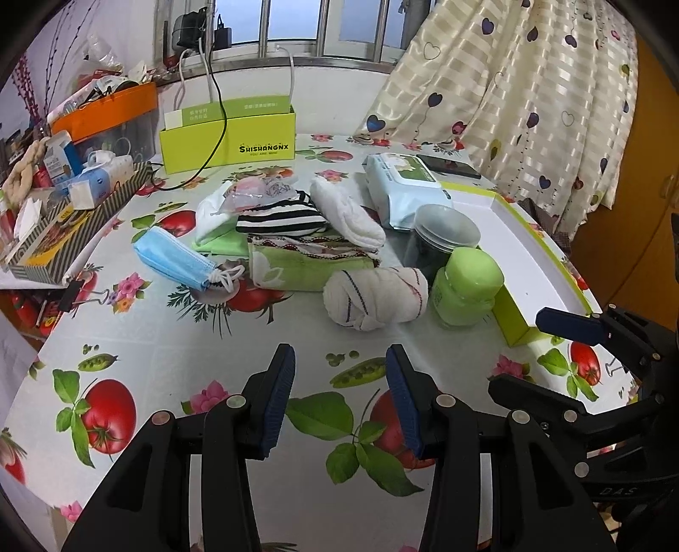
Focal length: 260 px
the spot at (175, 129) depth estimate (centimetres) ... 35.3
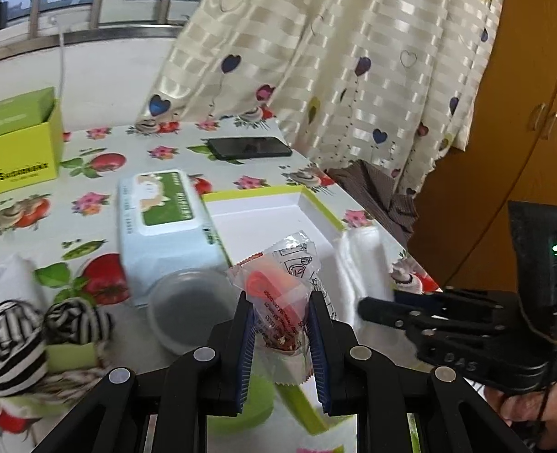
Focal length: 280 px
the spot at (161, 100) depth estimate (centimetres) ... 49.8
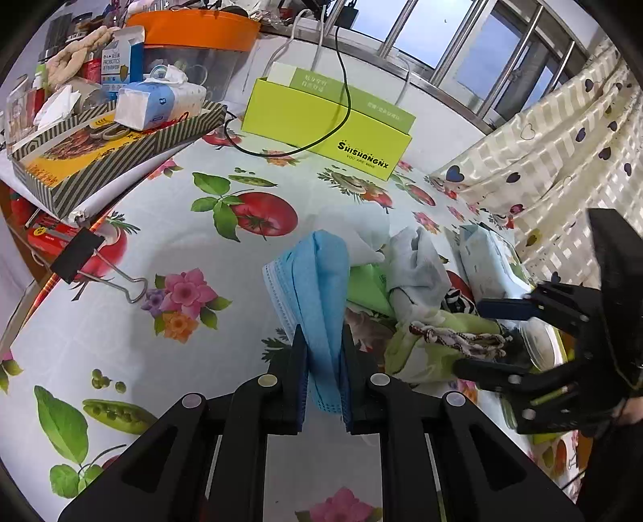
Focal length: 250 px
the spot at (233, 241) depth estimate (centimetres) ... 19.5
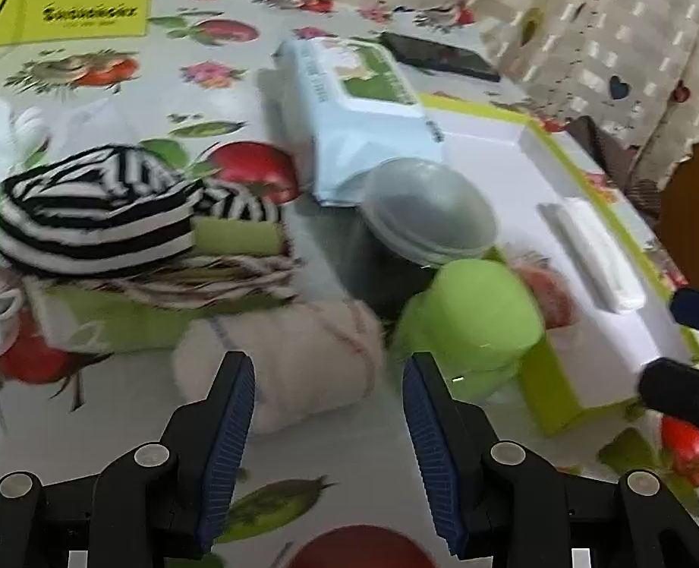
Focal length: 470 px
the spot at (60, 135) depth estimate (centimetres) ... 19.7
